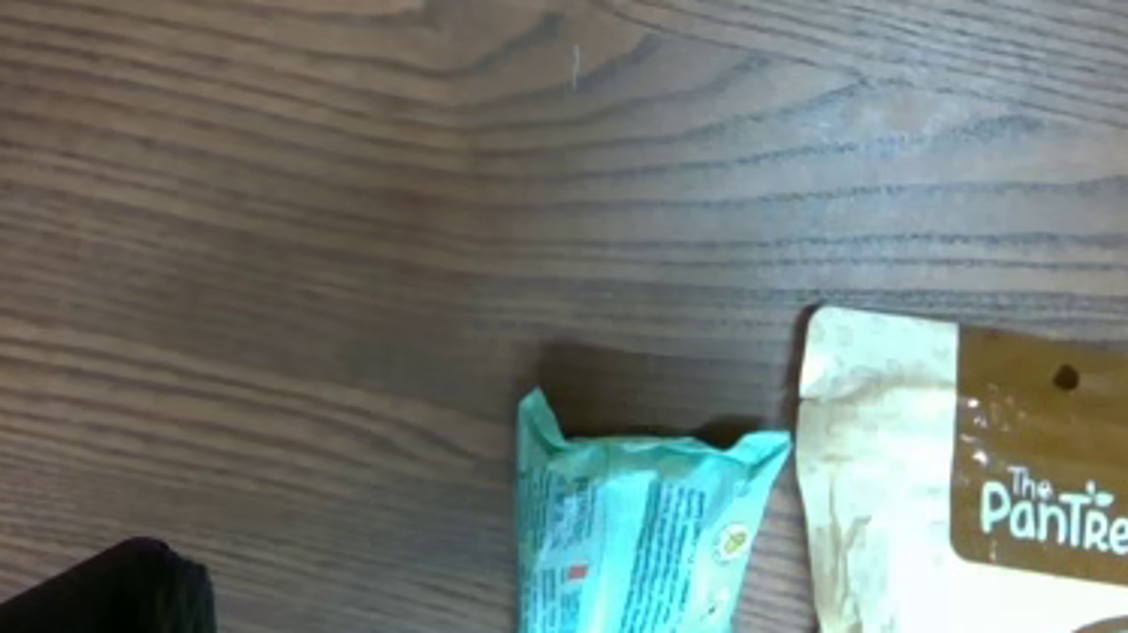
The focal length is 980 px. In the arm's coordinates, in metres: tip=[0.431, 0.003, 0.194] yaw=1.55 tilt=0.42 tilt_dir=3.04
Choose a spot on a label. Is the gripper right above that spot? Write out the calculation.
Label: at (1066, 411)
Spot straight below the gripper: (638, 339)
Error right in the image ≈ 0.123 m
Error up in the image ≈ -0.018 m
Image right, in the arm's axes = (cos(yaw), sin(yaw)) = (cos(1.55), sin(1.55)) = (0.021, 1.000)
Image up, in the arm's axes = (-sin(yaw), cos(yaw)) = (-1.000, 0.021)
Move = error right × image right + error up × image up = 0.123 × (0.021, 1.000) + (-0.018) × (-1.000, 0.021) = (0.021, 0.123) m
Goal = tip + move = (0.431, 0.003) + (0.021, 0.123) = (0.452, 0.126) m
Length of the move = √(0.021² + 0.123²) = 0.125 m
Lined up (within 0.02 m)? 0.125 ≥ 0.02, so no
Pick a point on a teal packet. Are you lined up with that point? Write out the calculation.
Teal packet: at (637, 507)
Spot straight below the gripper: (638, 339)
Error right in the image ≈ 0.000 m
Error up in the image ≈ -0.042 m
Image right, in the arm's axes = (cos(yaw), sin(yaw)) = (cos(1.55), sin(1.55)) = (0.021, 1.000)
Image up, in the arm's axes = (-sin(yaw), cos(yaw)) = (-1.000, 0.021)
Move = error right × image right + error up × image up = 0.000 × (0.021, 1.000) + (-0.042) × (-1.000, 0.021) = (0.042, -0.001) m
Goal = tip + move = (0.431, 0.003) + (0.042, -0.001) = (0.473, 0.002) m
Length of the move = √(0.042² + (-0.001)²) = 0.042 m
Lined up (within 0.02 m)? 0.042 ≥ 0.02, so no
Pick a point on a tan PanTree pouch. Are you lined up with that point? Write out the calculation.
Tan PanTree pouch: at (1017, 462)
Spot straight below the gripper: (638, 339)
Error right in the image ≈ 0.107 m
Error up in the image ≈ -0.031 m
Image right, in the arm's axes = (cos(yaw), sin(yaw)) = (cos(1.55), sin(1.55)) = (0.021, 1.000)
Image up, in the arm's axes = (-sin(yaw), cos(yaw)) = (-1.000, 0.021)
Move = error right × image right + error up × image up = 0.107 × (0.021, 1.000) + (-0.031) × (-1.000, 0.021) = (0.033, 0.106) m
Goal = tip + move = (0.431, 0.003) + (0.033, 0.106) = (0.464, 0.109) m
Length of the move = √(0.033² + 0.106²) = 0.111 m
Lined up (within 0.02 m)? 0.111 ≥ 0.02, so no
